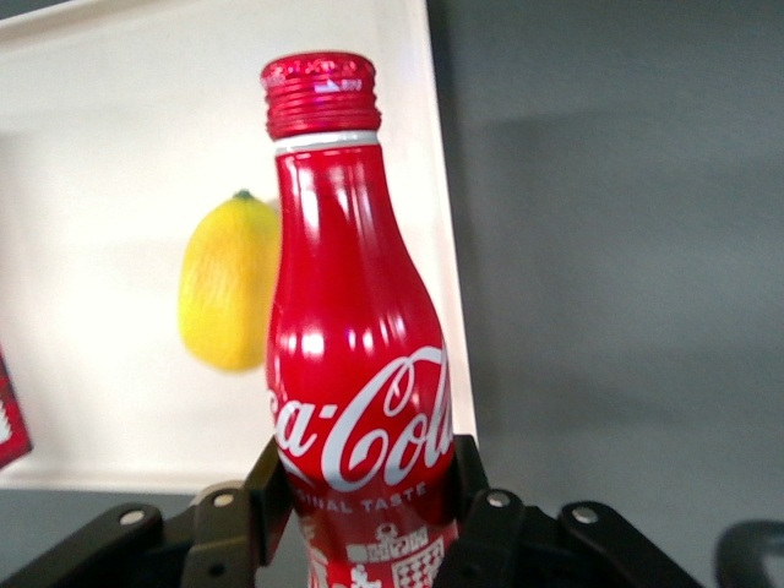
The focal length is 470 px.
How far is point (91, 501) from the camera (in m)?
0.276
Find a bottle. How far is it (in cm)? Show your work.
Pixel: (358, 368)
Edge pixels: (269, 326), (437, 316)
Size in the image = √((437 - 269)² + (326 - 316)²) = 168 px
Real size ≈ 4.1 cm
Depth = focal length · real size / size in the image = 470 · 4.1 / 168 = 11.5 cm
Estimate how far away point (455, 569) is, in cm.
7.6
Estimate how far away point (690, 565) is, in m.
0.208
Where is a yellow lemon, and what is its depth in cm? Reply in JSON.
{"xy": [229, 263], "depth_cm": 18.5}
